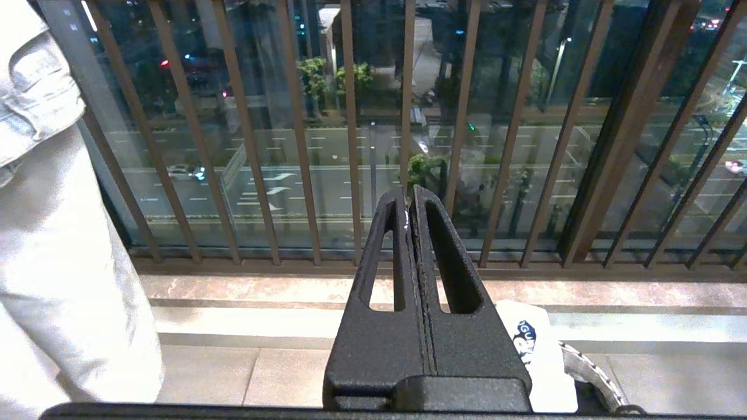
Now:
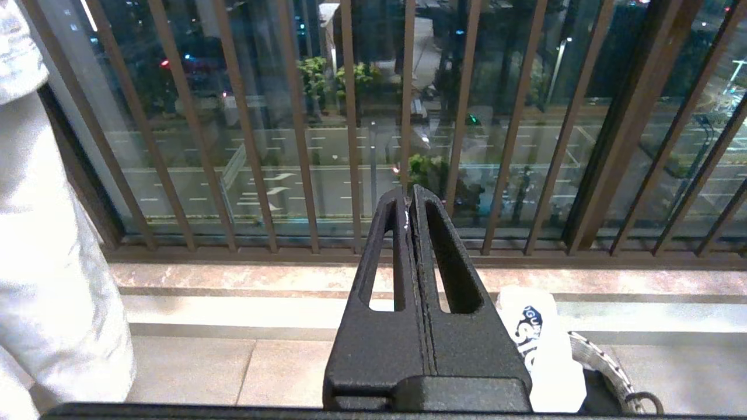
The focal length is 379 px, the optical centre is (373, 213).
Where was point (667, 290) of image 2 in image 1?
[658, 302]
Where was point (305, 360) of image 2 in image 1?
[307, 368]
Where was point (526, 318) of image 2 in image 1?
[520, 333]
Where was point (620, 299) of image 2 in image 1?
[613, 310]
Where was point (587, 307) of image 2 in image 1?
[581, 317]
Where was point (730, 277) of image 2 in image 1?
[720, 289]
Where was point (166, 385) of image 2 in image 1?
[171, 393]
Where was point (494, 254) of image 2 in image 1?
[490, 266]
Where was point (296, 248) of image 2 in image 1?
[298, 261]
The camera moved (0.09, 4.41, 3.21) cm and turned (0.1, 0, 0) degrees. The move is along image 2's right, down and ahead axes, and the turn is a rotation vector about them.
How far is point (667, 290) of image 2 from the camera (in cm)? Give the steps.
Match in image 1: (658, 302)
Lens distortion: small
Corrected for the turn = (658, 302) rotated by (-0.1, 0, 0) degrees = (658, 303)
Shift in y = 303 - 290 = 13 px
Pixels from centre = 303 - 213 = 90 px
Depth = (focal length × move down - pixels from centre × move ahead) / shift = (379 × 4.41 - 90 × 3.21) / 13 = (1671.39 - 288.9) / 13 = 1382.49 / 13 = 106.3 cm
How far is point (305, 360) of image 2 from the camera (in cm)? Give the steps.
Match in image 1: (307, 368)
Lens distortion: small
Corrected for the turn = (307, 368) rotated by (-0.1, 0, 0) degrees = (307, 369)
Shift in y = 369 - 360 = 9 px, too small to triangulate
Depth ≈ 123.1 cm
